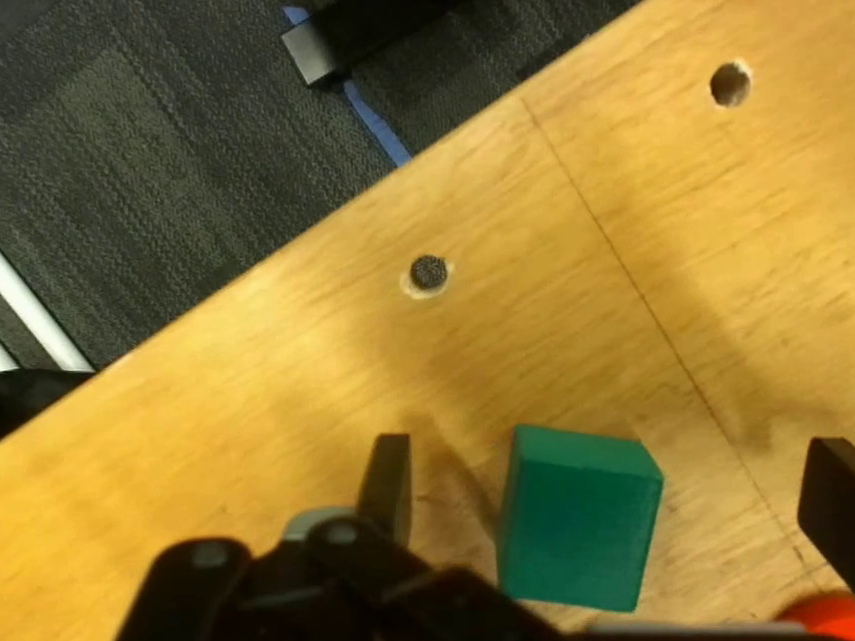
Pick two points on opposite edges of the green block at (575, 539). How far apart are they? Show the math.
Physical size ≈ 3.9 cm
Endpoints: (566, 605), (590, 434)
Apparent size = √((590 − 566)² + (605 − 434)²) = 173 px
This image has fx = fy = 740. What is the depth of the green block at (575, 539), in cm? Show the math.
Distance from the camera = focal length × physical size / apparent size = 740 × 3.9 / 173 = 16.7 cm
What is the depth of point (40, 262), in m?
1.03
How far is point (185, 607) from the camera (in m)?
0.10
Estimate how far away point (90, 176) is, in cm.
101.3
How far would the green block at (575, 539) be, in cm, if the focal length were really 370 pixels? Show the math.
Distance from the camera = focal length × physical size / apparent size = 370 × 3.9 / 173 = 8.3 cm
